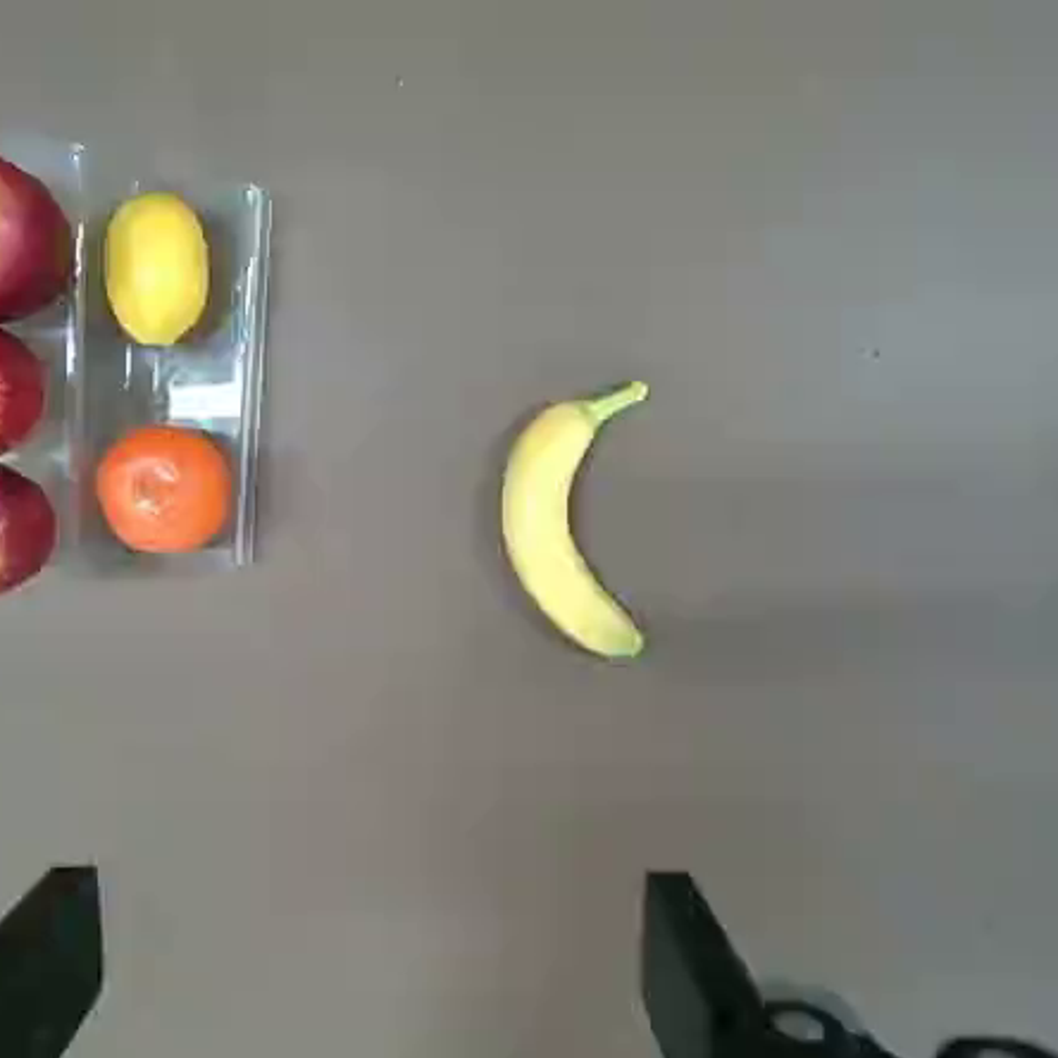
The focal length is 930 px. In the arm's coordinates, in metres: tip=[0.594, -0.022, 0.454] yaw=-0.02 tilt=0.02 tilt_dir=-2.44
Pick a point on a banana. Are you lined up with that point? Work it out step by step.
Banana: pixel (546, 558)
Spot straight below the gripper: (435, 566)
Gap right in the image ≈ 0.071 m
Gap up in the image ≈ 0.006 m
Image right, in the arm's axes = (cos(yaw), sin(yaw)) = (cos(-0.02), sin(-0.02)) = (1.000, -0.020)
Image up, in the arm's axes = (-sin(yaw), cos(yaw)) = (0.020, 1.000)
Move = gap right * image right + gap up * image up = 0.071 * (1.000, -0.020) + 0.006 * (0.020, 1.000) = (0.071, 0.005) m
Goal = tip + move = (0.594, -0.022) + (0.071, 0.005) = (0.665, -0.017) m
Distance to move = sqrt(0.071^2 + 0.005^2) = 0.071 m
Lined up (within 0.02 m)? 0.071 >= 0.02, so no
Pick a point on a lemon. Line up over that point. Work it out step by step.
Lemon: pixel (153, 239)
Spot straight below the gripper: (435, 566)
Gap right in the image ≈ -0.151 m
Gap up in the image ≈ 0.189 m
Image right, in the arm's axes = (cos(yaw), sin(yaw)) = (cos(-0.02), sin(-0.02)) = (1.000, -0.020)
Image up, in the arm's axes = (-sin(yaw), cos(yaw)) = (0.020, 1.000)
Move = gap right * image right + gap up * image up = -0.151 * (1.000, -0.020) + 0.189 * (0.020, 1.000) = (-0.147, 0.192) m
Goal = tip + move = (0.594, -0.022) + (-0.147, 0.192) = (0.447, 0.170) m
Distance to move = sqrt((-0.147)^2 + 0.192^2) = 0.242 m
Lined up already (within 0.02 m)? 0.242 >= 0.02, so no
